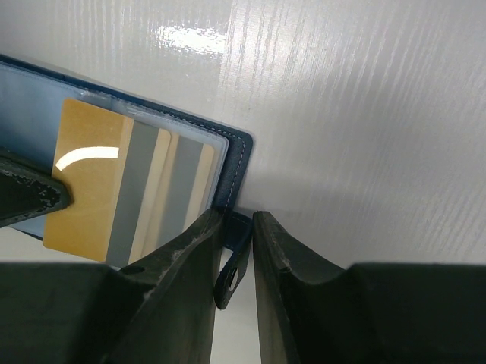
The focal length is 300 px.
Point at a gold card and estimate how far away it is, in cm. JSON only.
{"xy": [83, 189], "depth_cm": 15.7}
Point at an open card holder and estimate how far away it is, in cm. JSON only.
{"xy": [237, 152], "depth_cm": 14.6}
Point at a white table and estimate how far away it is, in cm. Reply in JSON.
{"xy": [349, 114], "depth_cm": 13.2}
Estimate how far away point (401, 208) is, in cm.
13.8
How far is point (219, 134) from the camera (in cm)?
14.5
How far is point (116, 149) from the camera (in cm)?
14.9
